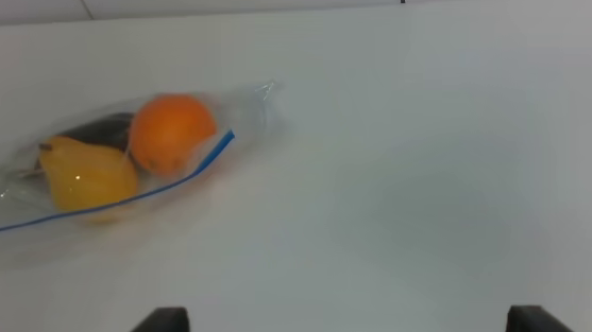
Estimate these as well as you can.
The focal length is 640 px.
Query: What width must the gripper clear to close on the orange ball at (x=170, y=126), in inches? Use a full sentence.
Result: The orange ball at (x=170, y=126) measures 3.0 in across.
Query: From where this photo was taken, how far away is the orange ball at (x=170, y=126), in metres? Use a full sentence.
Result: From the viewpoint of this photo, the orange ball at (x=170, y=126) is 0.555 m away.
